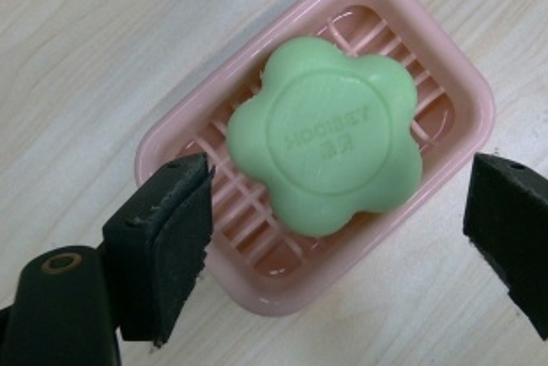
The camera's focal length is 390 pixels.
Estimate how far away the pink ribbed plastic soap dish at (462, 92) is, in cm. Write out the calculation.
Real span ≈ 8.4 cm
Opposite edges: (239, 51), (393, 229)
Span in the image = √((393 − 239)² + (229 − 51)²) = 235 px
Distance = focal length × real span / span in the image = 390 × 8.4 / 235 = 13.9 cm
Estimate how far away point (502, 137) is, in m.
0.174
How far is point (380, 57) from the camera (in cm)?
12.3
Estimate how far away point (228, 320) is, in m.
0.169
